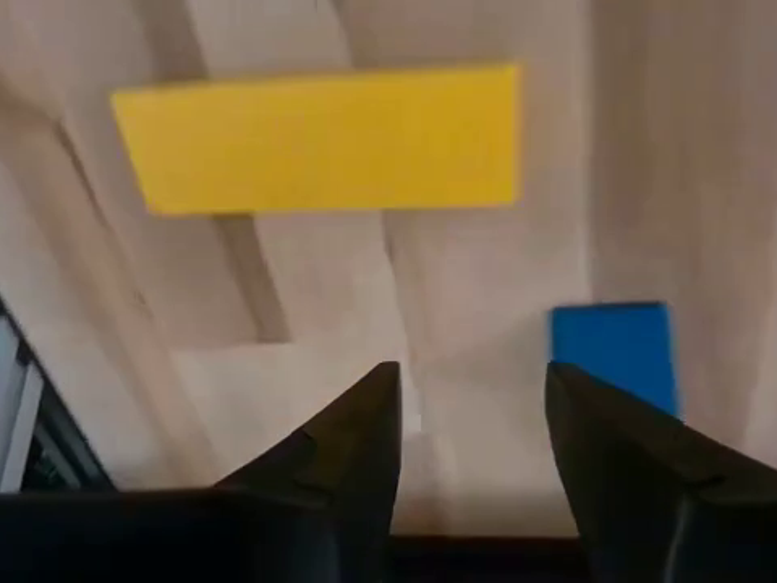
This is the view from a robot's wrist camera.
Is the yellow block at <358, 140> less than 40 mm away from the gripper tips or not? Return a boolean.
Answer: false
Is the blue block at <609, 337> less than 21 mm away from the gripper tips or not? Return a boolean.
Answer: false
